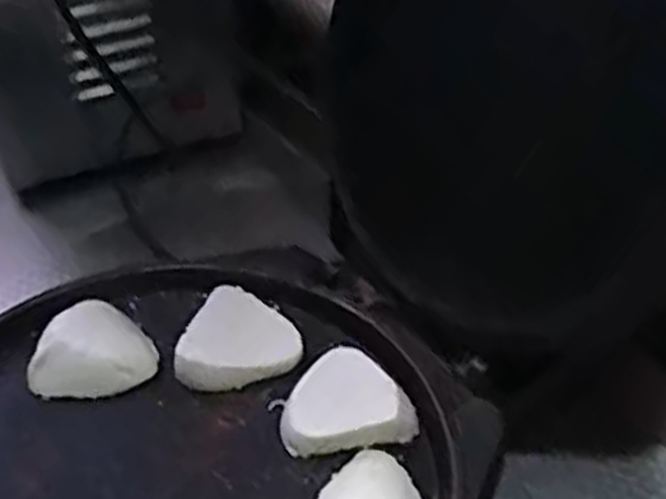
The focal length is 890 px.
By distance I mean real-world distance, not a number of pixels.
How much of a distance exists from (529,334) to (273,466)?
18.9cm

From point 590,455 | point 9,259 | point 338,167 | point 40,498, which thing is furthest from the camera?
point 9,259

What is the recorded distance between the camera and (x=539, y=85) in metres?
0.598

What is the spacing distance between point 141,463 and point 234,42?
0.449 metres

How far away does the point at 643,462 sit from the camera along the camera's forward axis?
635 mm

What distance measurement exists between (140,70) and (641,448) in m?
0.536

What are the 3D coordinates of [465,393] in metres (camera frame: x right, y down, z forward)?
(0.087, 0.095, 0.590)

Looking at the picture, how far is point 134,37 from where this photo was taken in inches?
31.64

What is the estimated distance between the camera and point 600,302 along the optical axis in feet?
1.922

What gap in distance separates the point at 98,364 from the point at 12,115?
40.1 centimetres

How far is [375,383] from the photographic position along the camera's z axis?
58.9 cm

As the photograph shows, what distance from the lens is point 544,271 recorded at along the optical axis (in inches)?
23.97

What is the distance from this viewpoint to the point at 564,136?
60.1 cm

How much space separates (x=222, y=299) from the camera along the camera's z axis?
2.158ft

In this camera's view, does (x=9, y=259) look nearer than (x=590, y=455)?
No

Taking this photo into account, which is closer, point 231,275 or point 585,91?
point 585,91

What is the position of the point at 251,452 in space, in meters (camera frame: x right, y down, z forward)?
(-0.053, 0.132, 0.581)

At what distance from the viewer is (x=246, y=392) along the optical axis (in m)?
0.613

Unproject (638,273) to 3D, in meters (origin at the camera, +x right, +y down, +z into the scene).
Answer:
(0.198, 0.015, 0.583)

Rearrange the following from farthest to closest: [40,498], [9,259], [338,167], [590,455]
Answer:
[9,259], [338,167], [590,455], [40,498]

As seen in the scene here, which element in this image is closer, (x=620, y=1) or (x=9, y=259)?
(x=620, y=1)

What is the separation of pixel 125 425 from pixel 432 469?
206mm
